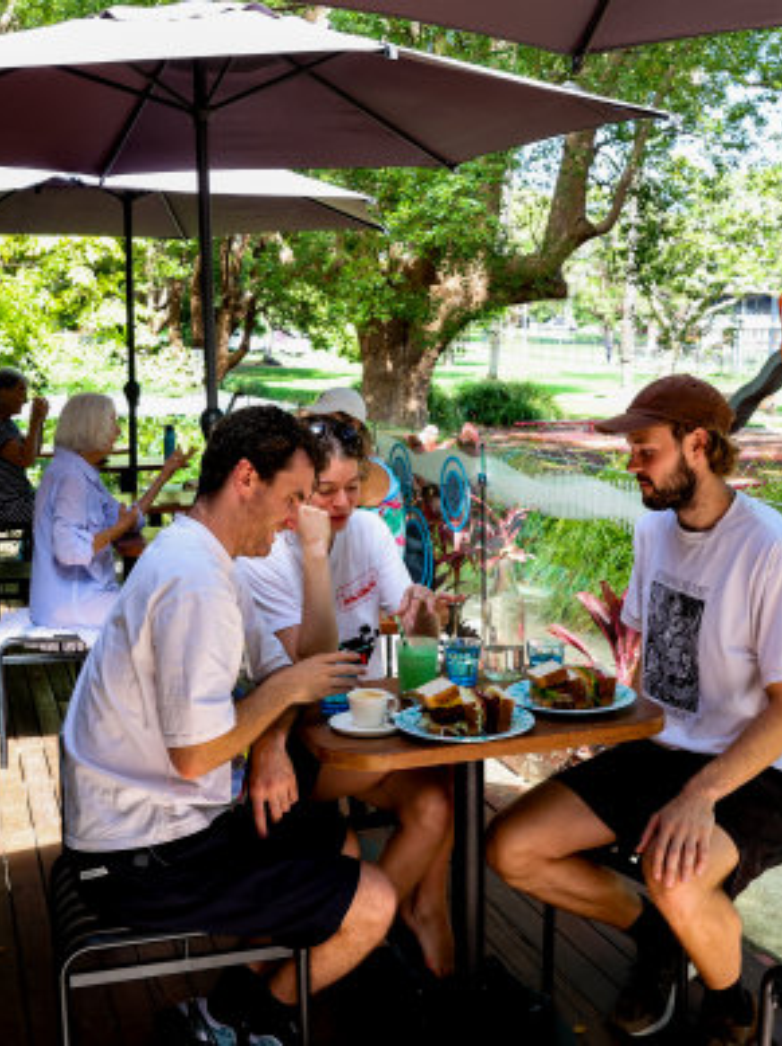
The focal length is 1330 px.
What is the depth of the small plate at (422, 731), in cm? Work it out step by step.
Endpoints: (393, 726), (535, 725)
Physical size ≈ 26.6 cm
Size in pixels = √((535 − 393)² + (726 − 725)²) = 142 px
Distance from the camera = focal length × physical size ÷ size in pixels = 1330 × 26.6 ÷ 142 = 249.1 cm
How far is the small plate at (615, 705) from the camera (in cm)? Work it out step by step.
Endpoints: (508, 692), (637, 699)
Physical size ≈ 26.1 cm
Size in pixels = √((637 − 508)² + (699 − 692)²) = 129 px
Distance from the camera = focal length × physical size ÷ size in pixels = 1330 × 26.1 ÷ 129 = 269.1 cm
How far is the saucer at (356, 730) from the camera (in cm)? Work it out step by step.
Endpoints: (327, 720), (393, 733)
Physical size ≈ 12.6 cm
Size in pixels = √((393 − 327)² + (733 − 720)²) = 67 px
Distance from the camera = focal length × physical size ÷ size in pixels = 1330 × 12.6 ÷ 67 = 250.1 cm
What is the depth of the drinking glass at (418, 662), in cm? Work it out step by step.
Endpoints: (406, 636), (406, 694)
Physical size ≈ 11.9 cm
Size in pixels = 694 − 636 = 58 px
Distance from the camera = focal length × physical size ÷ size in pixels = 1330 × 11.9 ÷ 58 = 272.9 cm
